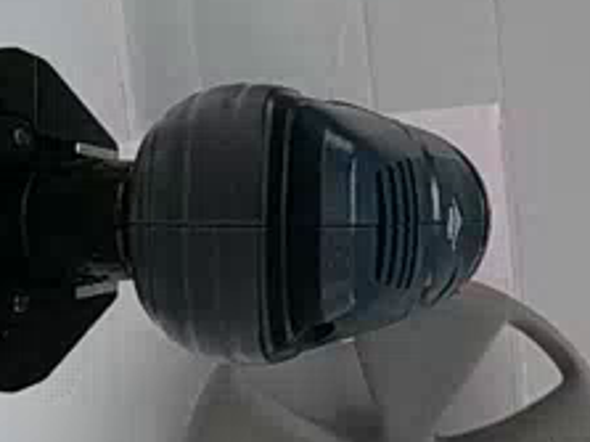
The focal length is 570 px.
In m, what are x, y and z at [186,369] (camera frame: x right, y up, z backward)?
(-0.077, -0.107, -0.422)

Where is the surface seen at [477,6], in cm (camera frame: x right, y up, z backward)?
(31.5, 36.9, -95.3)

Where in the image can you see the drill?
(355, 215)

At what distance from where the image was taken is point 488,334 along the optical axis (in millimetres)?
336

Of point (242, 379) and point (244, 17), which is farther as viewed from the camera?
point (244, 17)

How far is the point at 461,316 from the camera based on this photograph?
0.34 m

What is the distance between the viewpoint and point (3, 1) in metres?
0.92

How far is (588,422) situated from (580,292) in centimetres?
75.2

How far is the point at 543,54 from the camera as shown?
961mm

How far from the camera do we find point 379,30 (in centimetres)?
95.6

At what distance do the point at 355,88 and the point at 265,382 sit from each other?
2.224ft

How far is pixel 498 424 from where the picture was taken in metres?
0.35

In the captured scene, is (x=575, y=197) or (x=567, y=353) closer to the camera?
(x=567, y=353)

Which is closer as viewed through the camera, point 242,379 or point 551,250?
point 242,379

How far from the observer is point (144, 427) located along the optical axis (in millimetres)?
426

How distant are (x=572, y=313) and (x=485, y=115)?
2.466 ft

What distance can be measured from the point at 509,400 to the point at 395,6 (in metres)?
0.73

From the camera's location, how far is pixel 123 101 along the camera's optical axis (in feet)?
3.07
